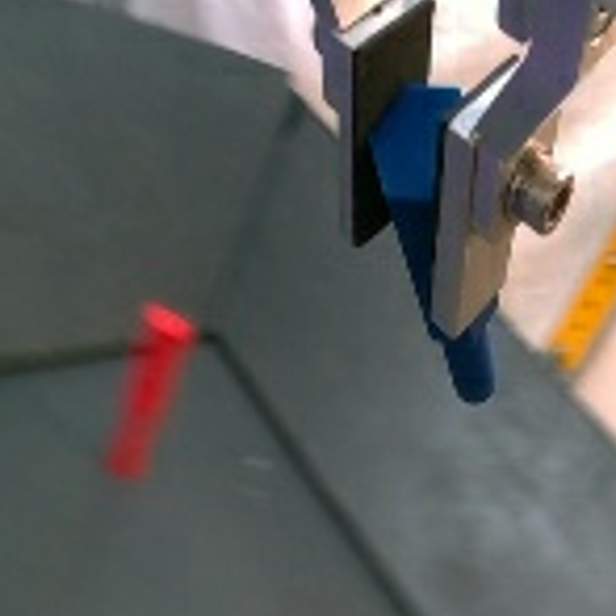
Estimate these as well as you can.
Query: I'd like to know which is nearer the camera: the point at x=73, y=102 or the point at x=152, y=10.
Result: point at x=73, y=102
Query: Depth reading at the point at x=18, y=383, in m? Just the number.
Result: 0.48
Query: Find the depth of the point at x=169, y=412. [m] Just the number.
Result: 0.54
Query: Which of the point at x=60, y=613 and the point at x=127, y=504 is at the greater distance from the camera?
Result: point at x=127, y=504
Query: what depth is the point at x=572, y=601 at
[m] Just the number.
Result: 0.48
